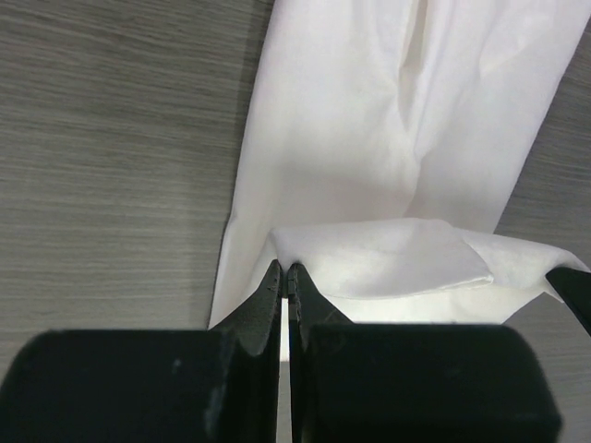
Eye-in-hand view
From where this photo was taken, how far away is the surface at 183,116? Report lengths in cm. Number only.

21.7

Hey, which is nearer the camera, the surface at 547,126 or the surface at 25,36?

surface at 25,36

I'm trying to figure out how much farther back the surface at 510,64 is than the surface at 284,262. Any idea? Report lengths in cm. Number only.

10.3

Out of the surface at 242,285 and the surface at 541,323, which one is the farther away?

surface at 541,323

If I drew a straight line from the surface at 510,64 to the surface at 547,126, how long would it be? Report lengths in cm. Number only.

7.2

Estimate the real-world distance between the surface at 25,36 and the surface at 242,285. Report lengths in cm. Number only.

19.2

